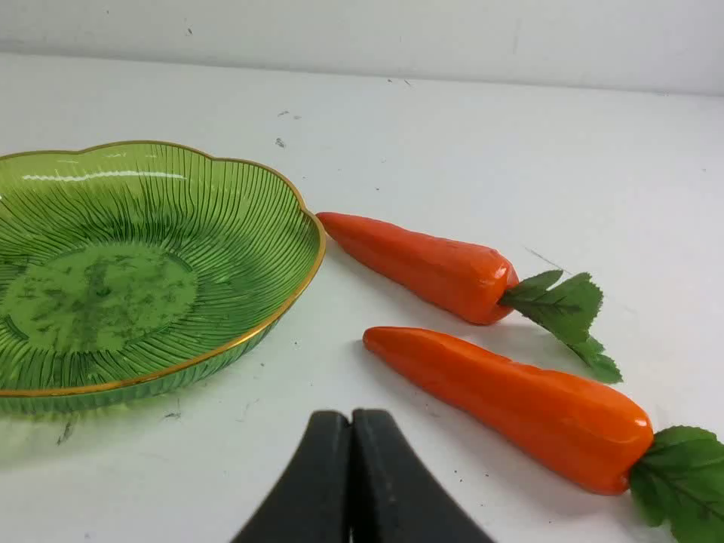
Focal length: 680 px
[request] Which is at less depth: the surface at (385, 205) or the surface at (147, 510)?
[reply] The surface at (147, 510)
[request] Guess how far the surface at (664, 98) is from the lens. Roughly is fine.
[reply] ~65 cm
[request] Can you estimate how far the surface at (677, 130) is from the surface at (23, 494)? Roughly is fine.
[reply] ~56 cm
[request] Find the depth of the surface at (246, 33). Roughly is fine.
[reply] ~66 cm
